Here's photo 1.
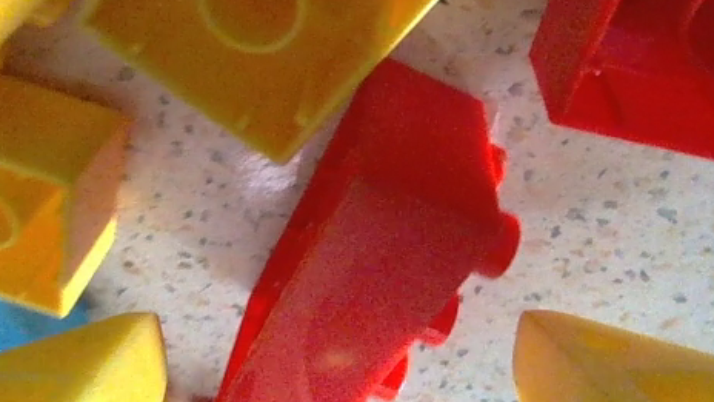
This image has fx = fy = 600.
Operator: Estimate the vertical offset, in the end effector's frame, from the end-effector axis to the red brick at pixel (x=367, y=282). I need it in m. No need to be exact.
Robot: 0.02 up
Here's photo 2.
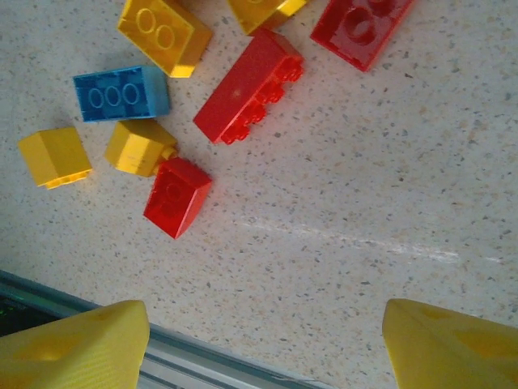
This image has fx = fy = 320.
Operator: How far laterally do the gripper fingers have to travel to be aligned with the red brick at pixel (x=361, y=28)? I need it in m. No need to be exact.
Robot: 0.04 right
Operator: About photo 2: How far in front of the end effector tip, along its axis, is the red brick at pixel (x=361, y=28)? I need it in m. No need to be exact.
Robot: 0.10
